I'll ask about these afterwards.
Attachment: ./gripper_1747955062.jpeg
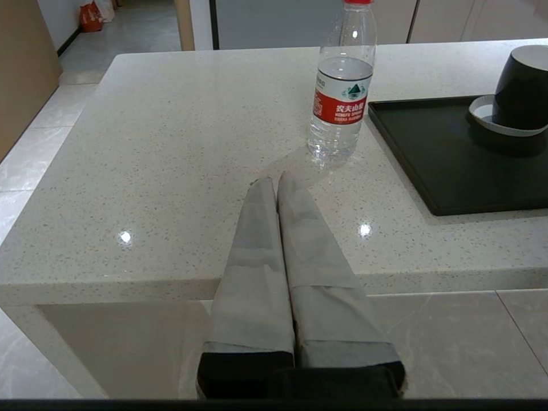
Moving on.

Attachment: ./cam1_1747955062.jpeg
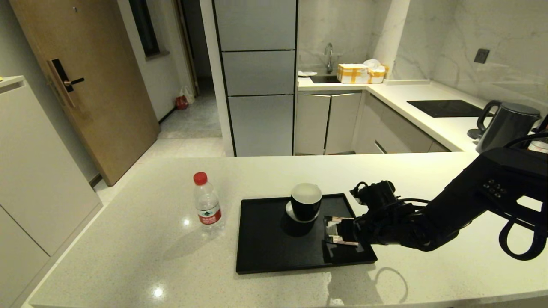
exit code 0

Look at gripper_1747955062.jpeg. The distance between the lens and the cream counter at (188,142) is 53cm.
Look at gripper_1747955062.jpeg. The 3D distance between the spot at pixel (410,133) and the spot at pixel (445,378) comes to 95cm.
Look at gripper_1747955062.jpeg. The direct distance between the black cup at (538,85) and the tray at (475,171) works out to 13cm.
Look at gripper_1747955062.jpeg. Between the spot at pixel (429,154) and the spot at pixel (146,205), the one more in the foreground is the spot at pixel (146,205).
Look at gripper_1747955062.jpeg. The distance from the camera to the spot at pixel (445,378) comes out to 116cm.
